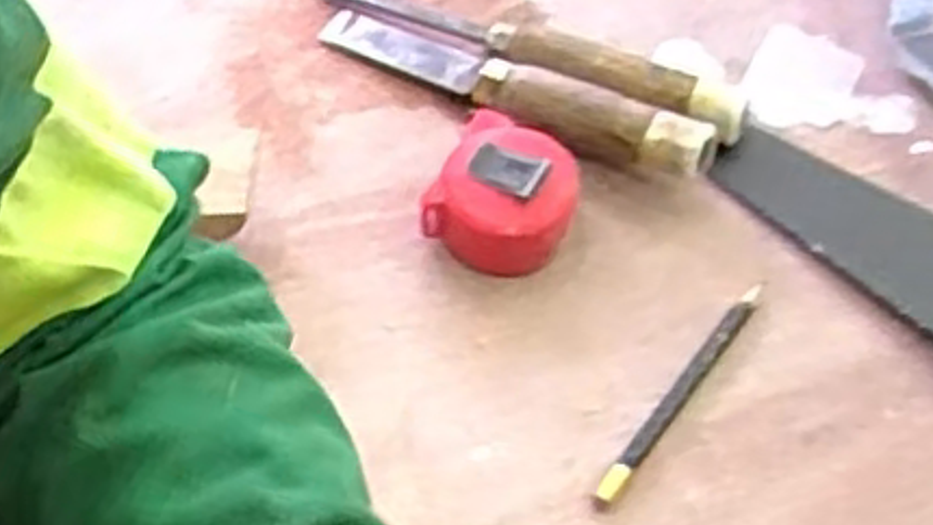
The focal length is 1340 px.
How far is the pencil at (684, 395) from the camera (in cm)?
57.8
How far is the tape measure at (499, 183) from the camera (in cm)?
61.1
